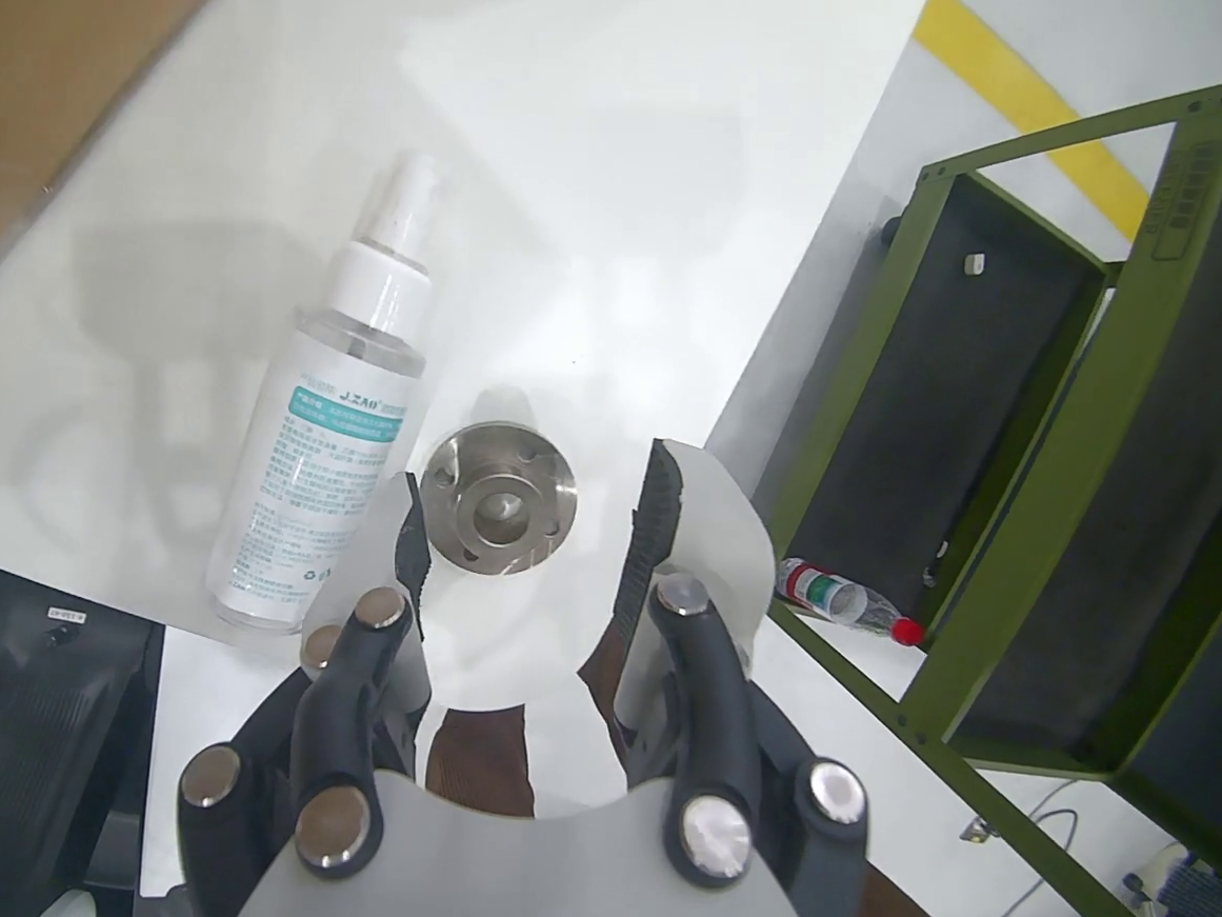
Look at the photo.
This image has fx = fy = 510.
In this picture, how far from the camera is the metal flange? No need to be exact. Say it as you would aloud.
=> seventeen centimetres
Quick check: width of the spray bottle? No need to be exact. Say it as you would aloud.
=> four centimetres
Length of the spray bottle? No need to be exact. Say it as you would aloud.
=> fifteen centimetres
